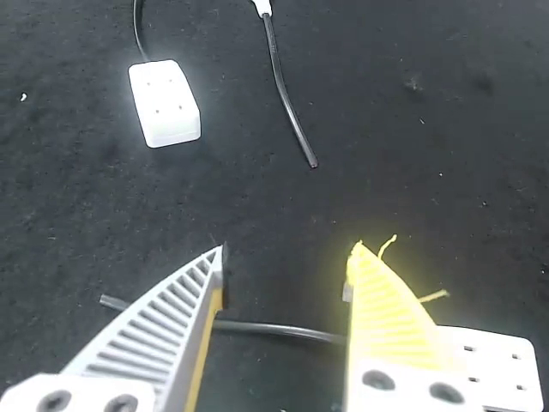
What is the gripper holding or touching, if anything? Nothing clearly held; a dark cable runs beneath the fingers
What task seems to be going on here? The gripper seems to be handling cables, perhaps to pick one up or plug it in.
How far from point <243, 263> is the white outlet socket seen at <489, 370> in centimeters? 11.3 cm.
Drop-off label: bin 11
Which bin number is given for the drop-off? Bin 11
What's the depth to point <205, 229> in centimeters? 19.6 cm.
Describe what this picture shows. Two ribbed gripper fingers, one white and one yellow, reach over a dark surface with dark cables and a white block that has small holes in it.
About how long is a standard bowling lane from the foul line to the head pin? About 18 metres (60 feet)
